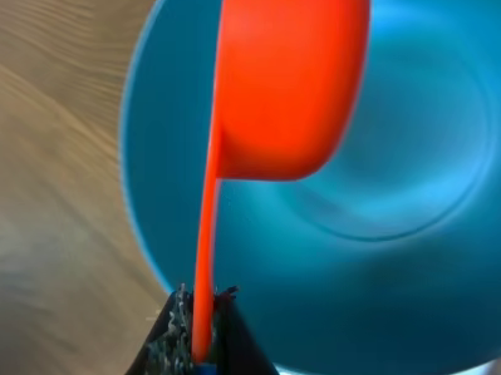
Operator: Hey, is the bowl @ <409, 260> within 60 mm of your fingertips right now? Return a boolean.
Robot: false
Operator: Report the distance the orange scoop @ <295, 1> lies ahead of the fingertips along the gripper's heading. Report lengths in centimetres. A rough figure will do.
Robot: 2
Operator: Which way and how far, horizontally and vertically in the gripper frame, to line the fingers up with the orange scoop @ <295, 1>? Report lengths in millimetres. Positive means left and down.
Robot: -18, -67
